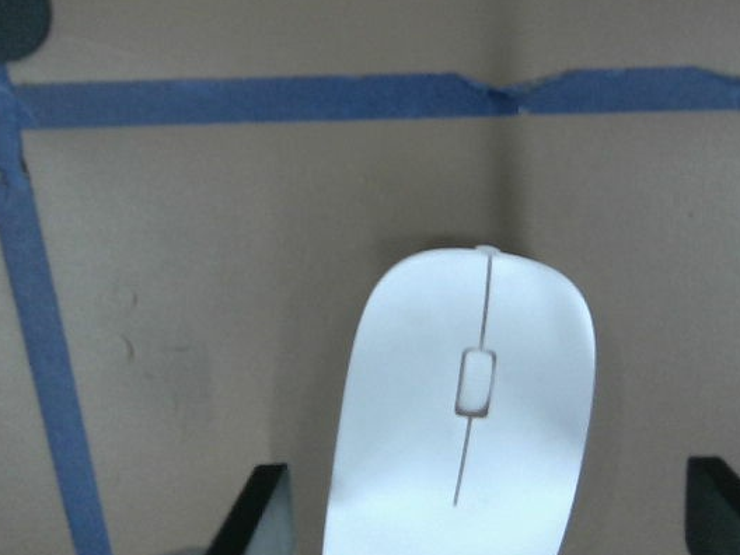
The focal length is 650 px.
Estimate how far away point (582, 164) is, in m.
0.15
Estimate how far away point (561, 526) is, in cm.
15.8
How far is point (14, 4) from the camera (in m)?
0.14
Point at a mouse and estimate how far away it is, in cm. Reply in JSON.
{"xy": [466, 414], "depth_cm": 15.0}
